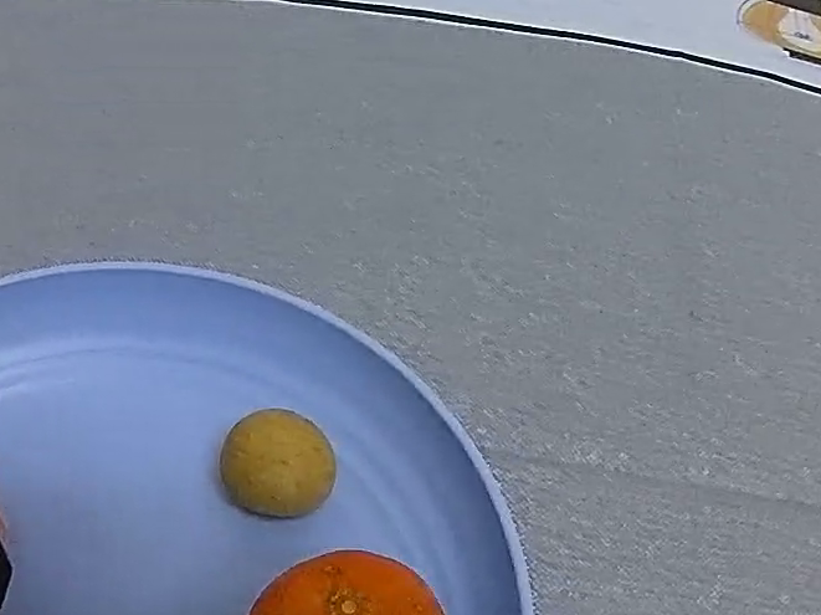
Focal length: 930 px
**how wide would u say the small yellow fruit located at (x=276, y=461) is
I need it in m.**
0.028 m

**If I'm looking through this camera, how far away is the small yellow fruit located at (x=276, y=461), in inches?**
8.5 in

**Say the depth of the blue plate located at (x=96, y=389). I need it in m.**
0.240 m

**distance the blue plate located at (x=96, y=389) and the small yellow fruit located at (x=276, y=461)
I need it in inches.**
2.3 in

